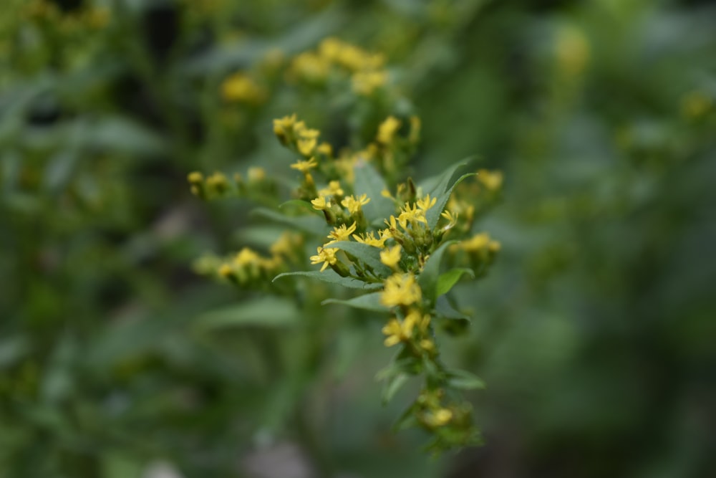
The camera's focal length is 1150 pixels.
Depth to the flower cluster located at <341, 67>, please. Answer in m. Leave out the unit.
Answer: 0.450
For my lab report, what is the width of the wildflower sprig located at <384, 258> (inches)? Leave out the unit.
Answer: 3.1
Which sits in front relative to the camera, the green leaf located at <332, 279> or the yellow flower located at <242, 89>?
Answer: green leaf
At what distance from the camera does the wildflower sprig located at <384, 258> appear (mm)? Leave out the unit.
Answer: 295
